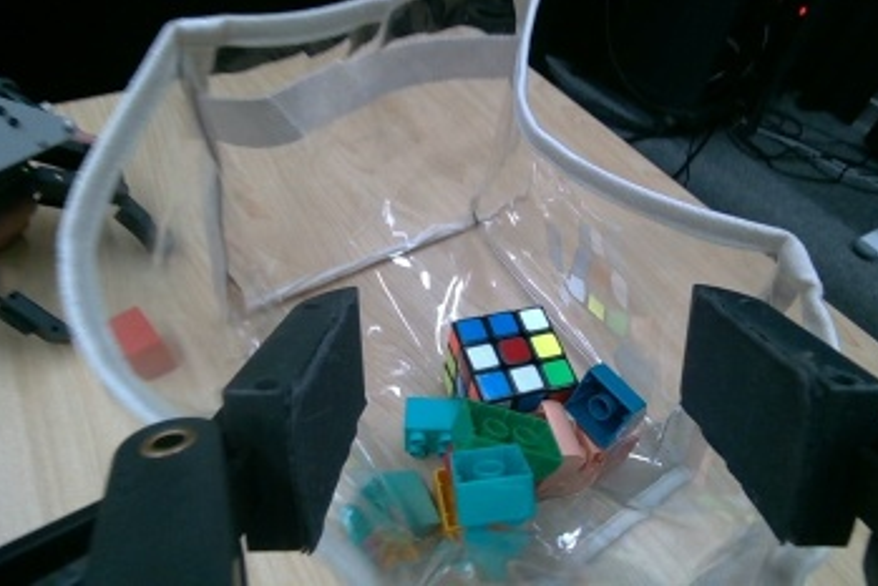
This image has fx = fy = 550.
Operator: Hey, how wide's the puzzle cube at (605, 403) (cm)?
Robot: 3.5
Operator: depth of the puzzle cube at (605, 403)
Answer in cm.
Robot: 28.6
